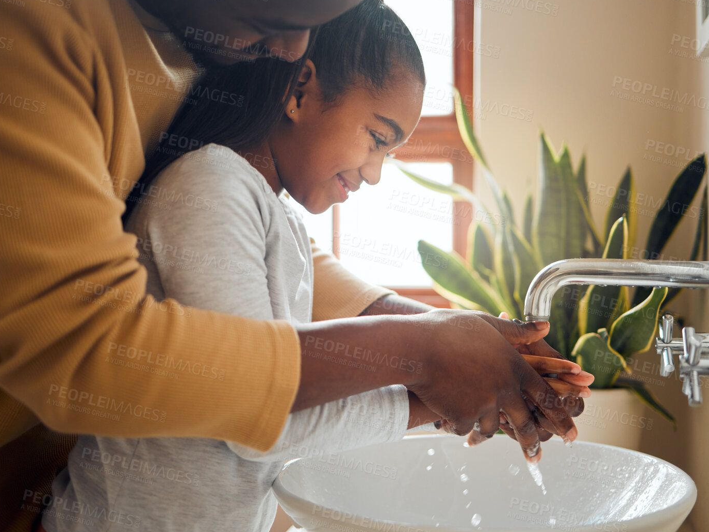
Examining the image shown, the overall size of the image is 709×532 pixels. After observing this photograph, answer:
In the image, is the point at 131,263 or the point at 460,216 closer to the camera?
the point at 131,263

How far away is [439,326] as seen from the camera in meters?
0.51

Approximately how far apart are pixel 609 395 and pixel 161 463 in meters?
0.74

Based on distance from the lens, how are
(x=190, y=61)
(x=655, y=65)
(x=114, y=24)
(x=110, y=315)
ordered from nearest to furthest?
(x=110, y=315)
(x=114, y=24)
(x=190, y=61)
(x=655, y=65)

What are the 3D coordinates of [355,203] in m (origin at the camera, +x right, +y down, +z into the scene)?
(0.00, -0.17, 1.66)

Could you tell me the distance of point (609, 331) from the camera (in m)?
1.07

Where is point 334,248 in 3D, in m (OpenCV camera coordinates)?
(-0.05, -0.05, 1.68)

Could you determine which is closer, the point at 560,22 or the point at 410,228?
the point at 560,22

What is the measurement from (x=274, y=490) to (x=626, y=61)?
1.18m

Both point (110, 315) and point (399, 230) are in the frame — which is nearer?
point (110, 315)

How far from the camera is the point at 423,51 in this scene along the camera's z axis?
1583 millimetres

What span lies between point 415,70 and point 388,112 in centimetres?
7

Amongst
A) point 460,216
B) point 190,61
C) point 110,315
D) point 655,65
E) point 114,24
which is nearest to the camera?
point 110,315

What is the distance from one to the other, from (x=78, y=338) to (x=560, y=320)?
0.90 m

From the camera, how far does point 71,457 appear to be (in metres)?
0.58

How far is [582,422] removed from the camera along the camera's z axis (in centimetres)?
102

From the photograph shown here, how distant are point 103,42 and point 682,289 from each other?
3.22 feet

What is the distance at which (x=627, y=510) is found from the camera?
67 cm

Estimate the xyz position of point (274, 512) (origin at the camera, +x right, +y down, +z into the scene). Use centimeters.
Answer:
(-8, 25, 65)

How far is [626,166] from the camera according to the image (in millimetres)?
1293

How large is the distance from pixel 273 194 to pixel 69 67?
21 centimetres

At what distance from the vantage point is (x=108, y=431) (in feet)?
1.39

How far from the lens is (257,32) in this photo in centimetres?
52
